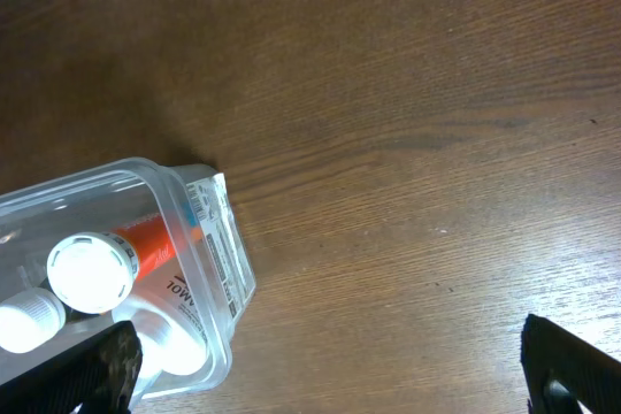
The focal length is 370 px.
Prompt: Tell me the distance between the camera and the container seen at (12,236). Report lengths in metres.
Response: 0.321 metres

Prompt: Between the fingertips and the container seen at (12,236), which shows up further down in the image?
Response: The fingertips

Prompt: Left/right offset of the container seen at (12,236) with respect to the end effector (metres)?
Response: Left: 0.266 metres

